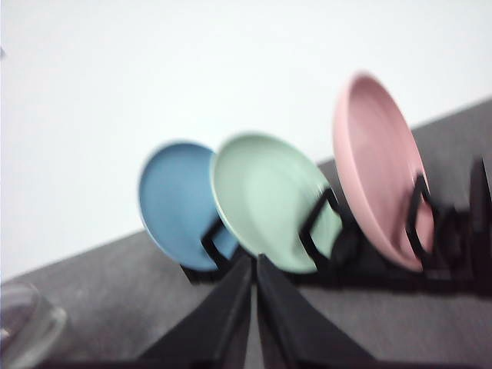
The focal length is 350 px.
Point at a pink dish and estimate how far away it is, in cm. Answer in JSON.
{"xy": [377, 170], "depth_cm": 39.1}
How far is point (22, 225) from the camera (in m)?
0.91
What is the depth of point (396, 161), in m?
0.42
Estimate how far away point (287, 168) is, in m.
0.51
